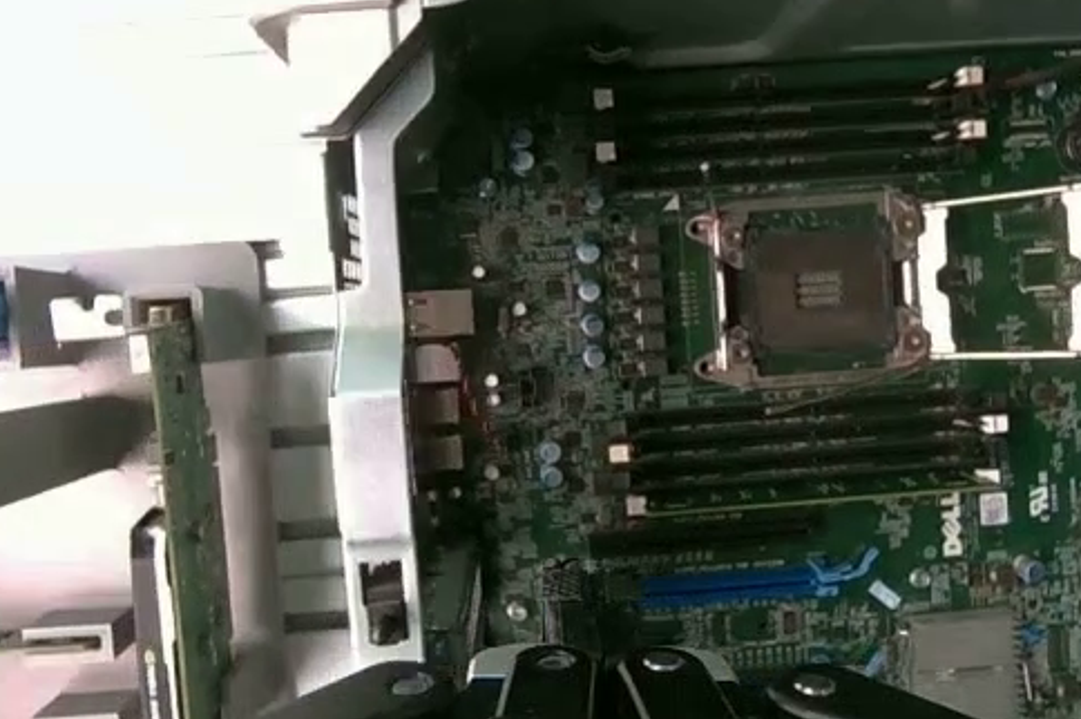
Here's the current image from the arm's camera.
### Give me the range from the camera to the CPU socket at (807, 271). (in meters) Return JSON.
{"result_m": 0.352}

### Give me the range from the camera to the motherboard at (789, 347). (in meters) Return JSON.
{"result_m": 0.352}

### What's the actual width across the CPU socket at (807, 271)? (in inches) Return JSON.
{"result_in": 3.2}

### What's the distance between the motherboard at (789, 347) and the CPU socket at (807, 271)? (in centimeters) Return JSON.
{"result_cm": 3.1}

